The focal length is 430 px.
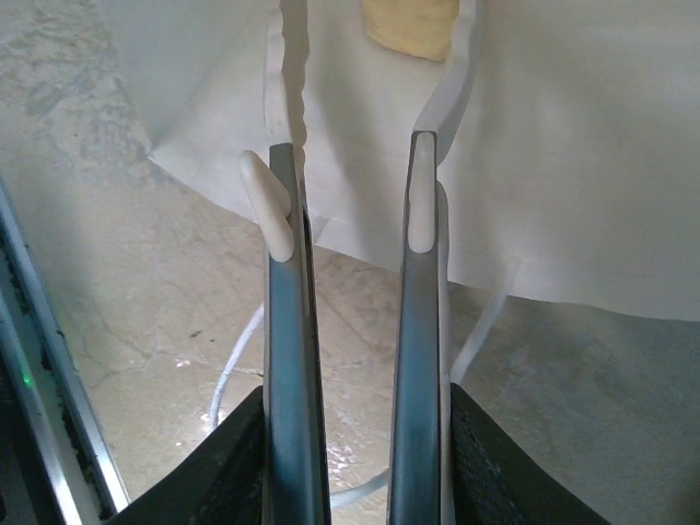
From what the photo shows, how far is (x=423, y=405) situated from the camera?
0.08m

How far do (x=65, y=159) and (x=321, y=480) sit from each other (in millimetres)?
246

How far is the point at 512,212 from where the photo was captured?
0.661ft

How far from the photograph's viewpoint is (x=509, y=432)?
0.609ft

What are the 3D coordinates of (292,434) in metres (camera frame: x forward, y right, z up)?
(0.077, -0.010, -0.031)

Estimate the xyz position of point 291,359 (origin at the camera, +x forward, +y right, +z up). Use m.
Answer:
(0.084, -0.011, -0.019)

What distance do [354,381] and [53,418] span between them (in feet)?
0.50

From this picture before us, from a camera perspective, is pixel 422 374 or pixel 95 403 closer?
pixel 422 374

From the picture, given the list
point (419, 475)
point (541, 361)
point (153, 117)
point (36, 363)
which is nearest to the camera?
point (419, 475)

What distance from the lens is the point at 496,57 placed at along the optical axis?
20.7 centimetres

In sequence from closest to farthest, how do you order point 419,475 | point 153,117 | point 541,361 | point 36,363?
1. point 419,475
2. point 541,361
3. point 36,363
4. point 153,117

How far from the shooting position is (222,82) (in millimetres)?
232

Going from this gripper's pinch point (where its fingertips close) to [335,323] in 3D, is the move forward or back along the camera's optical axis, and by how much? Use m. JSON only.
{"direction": "forward", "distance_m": 0.108}

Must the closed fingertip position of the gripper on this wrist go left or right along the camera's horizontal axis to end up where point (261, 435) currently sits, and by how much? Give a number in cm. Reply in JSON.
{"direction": "left", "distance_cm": 1.8}

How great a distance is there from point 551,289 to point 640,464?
0.08m

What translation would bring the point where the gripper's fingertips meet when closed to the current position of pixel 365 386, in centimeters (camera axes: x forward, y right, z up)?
(10.0, 0.6, -2.5)

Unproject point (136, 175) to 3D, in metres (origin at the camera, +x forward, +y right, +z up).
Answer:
(0.233, -0.117, 0.046)

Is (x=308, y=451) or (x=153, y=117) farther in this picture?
(x=153, y=117)

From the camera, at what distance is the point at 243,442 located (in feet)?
0.23

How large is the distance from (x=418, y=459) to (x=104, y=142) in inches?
9.65

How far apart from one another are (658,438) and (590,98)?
15.7 centimetres

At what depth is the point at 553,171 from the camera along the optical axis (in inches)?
7.97

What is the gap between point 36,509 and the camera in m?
0.19

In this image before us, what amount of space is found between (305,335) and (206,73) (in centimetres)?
20.3

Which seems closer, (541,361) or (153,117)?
(541,361)

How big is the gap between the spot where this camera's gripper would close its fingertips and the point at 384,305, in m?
0.11

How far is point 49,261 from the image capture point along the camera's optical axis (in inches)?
8.84
